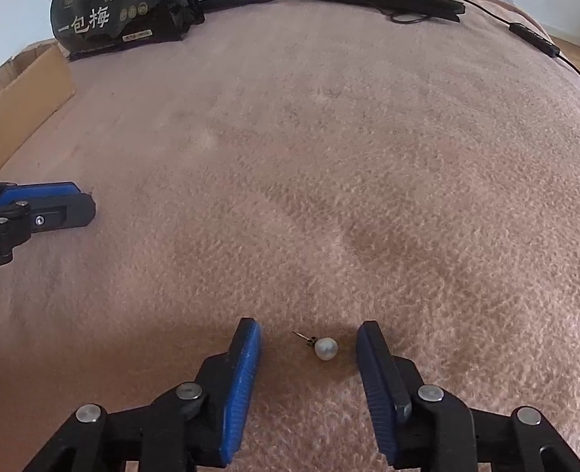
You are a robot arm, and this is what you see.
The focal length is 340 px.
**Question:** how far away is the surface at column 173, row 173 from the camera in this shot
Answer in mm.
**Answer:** 183 mm

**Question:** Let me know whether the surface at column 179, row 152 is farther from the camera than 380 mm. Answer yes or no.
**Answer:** no

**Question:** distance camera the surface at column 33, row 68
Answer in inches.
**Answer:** 9 in

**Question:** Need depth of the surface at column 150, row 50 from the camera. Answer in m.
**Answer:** 0.32 m

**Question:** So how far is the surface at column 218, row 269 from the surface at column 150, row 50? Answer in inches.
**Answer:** 12 in

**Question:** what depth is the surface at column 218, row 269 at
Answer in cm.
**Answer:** 14 cm

